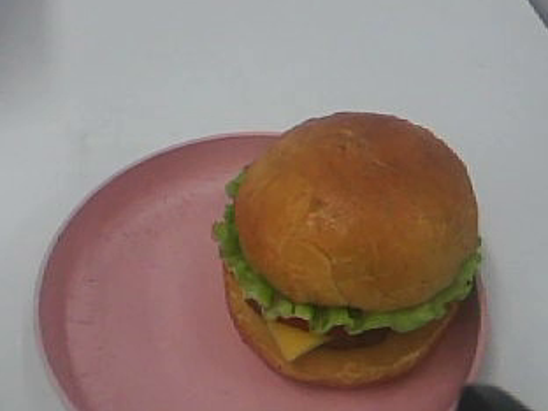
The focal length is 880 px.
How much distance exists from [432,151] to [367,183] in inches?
1.50

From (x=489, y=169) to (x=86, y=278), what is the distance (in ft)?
0.736

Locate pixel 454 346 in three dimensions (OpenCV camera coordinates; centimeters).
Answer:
(7.9, 6.2, 39.4)

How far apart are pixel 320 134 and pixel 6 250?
0.199m

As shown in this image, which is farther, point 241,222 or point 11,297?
point 11,297

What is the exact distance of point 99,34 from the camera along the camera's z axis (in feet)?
1.933

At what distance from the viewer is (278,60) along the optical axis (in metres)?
0.560

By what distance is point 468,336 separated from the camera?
39.4 cm

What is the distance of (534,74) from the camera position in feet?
1.764

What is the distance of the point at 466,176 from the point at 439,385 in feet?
0.297

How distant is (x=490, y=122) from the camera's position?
0.513 metres

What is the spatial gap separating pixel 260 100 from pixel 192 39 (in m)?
0.079

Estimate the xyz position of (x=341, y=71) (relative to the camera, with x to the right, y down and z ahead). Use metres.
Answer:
(0.042, -0.084, 0.551)

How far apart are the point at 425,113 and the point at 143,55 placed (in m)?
0.187

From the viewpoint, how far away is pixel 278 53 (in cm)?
56.4

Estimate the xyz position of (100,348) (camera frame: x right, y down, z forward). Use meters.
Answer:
(-0.080, 0.066, 0.401)

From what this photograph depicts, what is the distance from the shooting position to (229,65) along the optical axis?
1.834 feet

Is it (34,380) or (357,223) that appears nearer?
(357,223)

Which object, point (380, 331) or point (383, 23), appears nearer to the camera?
point (380, 331)

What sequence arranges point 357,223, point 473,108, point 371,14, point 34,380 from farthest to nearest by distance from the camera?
point 371,14 > point 473,108 > point 34,380 > point 357,223

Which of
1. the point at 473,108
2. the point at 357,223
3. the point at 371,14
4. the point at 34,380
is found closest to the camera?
the point at 357,223

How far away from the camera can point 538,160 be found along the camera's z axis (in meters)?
0.490

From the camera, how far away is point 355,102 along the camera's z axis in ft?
1.740
